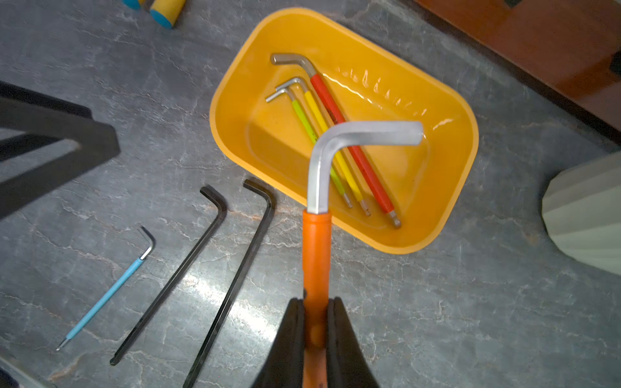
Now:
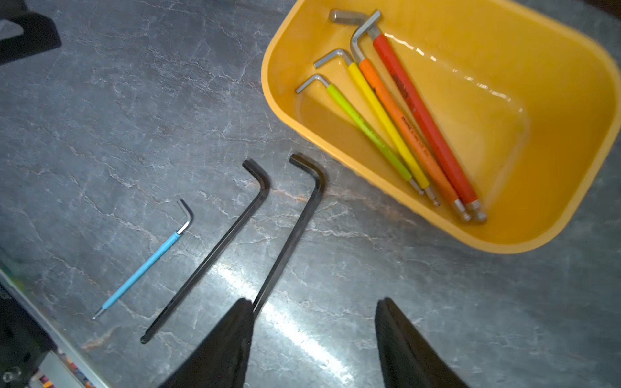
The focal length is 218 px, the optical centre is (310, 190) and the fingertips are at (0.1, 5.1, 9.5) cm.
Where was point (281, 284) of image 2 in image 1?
[242, 294]
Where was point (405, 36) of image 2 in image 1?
[336, 75]
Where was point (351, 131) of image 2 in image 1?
[295, 157]
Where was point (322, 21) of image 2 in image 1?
[265, 63]
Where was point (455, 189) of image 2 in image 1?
[378, 202]
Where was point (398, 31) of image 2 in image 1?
[330, 71]
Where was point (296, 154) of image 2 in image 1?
[249, 179]
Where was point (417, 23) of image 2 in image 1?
[344, 66]
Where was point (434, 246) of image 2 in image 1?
[366, 248]
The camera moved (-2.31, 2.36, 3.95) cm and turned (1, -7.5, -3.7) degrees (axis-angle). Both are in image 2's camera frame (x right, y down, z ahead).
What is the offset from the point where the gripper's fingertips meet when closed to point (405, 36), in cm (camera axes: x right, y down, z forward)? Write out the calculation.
Same point in image 1: (336, 75)
Lens distortion: small
Corrected for the turn = (336, 75) rotated by (-1, 7.5, 3.7) degrees = (373, 80)
Parallax in y = 80 - 36 = 44 px
Pixels from centre = 80 - 190 = -110 px
Depth = (focal length · move down - pixels from centre · move ahead) / parallax = (218 · 2.36 - (-110) · 3.95) / 44 = (514.48 - (-434.5)) / 44 = 948.98 / 44 = 21.6 cm
Right of the camera ≈ 9.4 cm
Down from the camera ≈ -14.3 cm
From the fingertips = (right, down, depth) - fingertips = (9.4, -14.3, 21.6) - (0.1, 5.1, 9.5) = (9.3, -19.4, 12.1) cm
If I closed now, would that point be between the fingertips? no
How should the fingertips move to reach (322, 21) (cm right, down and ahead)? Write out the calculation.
Same point in image 1: (265, 63)
Lens distortion: small
Corrected for the turn = (265, 63) rotated by (-1, 7.5, 3.7) degrees = (302, 68)
Parallax in y = 68 - 21 = 47 px
Pixels from centre = 68 - 190 = -122 px
Depth = (focal length · move down - pixels from centre · move ahead) / parallax = (218 · 2.36 - (-122) · 3.95) / 47 = (514.48 - (-481.9)) / 47 = 996.38 / 47 = 21.2 cm
Right of the camera ≈ 1.2 cm
Down from the camera ≈ -15.3 cm
From the fingertips = (right, down, depth) - fingertips = (1.2, -15.3, 21.2) - (0.1, 5.1, 9.5) = (1.1, -20.4, 11.7) cm
If I closed now, would that point be between the fingertips? no
